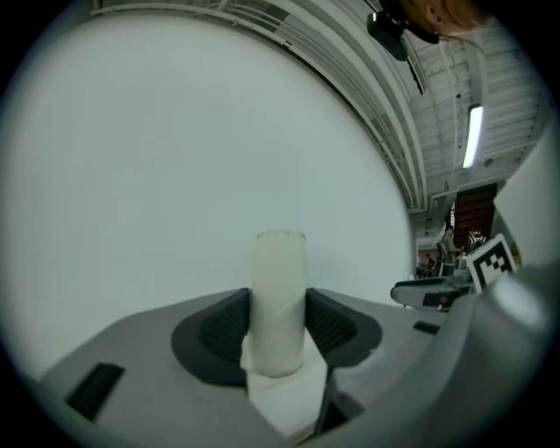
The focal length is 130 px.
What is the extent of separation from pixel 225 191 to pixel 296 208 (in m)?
0.173

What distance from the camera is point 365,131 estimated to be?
107.9 cm

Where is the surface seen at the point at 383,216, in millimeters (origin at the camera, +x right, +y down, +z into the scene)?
(767, -49, 835)

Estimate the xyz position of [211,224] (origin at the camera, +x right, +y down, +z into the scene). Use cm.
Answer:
(-12.0, 0.2, 21.4)

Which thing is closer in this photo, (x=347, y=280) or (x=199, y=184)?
(x=199, y=184)

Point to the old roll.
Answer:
[280,281]

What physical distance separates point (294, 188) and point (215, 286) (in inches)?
11.16

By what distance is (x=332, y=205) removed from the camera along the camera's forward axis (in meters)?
0.425

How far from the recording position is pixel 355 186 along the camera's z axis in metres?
0.583

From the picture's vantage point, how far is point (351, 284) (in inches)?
17.09

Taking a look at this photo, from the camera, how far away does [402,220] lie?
1599 mm

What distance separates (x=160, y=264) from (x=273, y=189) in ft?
0.863

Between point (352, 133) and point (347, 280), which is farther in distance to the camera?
point (352, 133)

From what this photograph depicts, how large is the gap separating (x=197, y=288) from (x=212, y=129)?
0.318 meters

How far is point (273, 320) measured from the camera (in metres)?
0.093

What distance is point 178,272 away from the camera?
0.566 ft

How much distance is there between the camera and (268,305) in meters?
0.096
